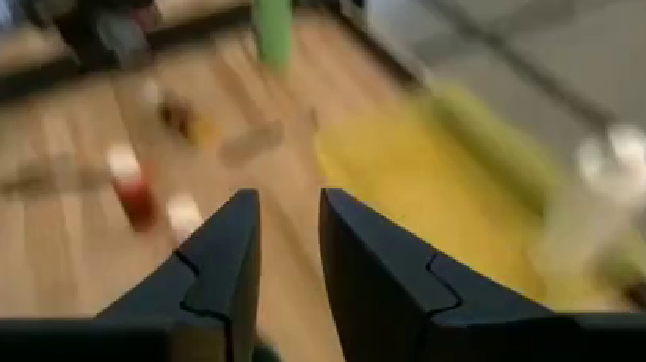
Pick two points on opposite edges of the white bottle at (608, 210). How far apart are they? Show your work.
True size ≈ 6.1 cm
Edges: (565, 189), (637, 224)
Size in pixels = √((637 - 565)² + (224 - 189)²) = 80 px
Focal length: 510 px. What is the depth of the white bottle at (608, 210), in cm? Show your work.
Distance = focal length · true size / size in pixels = 510 · 6.1 / 80 = 38.9 cm
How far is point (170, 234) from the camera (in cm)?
53.6
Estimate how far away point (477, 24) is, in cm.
214.6
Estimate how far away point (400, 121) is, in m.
0.575
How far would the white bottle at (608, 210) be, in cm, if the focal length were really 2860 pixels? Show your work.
Distance = focal length · true size / size in pixels = 2860 · 6.1 / 80 = 218.1 cm
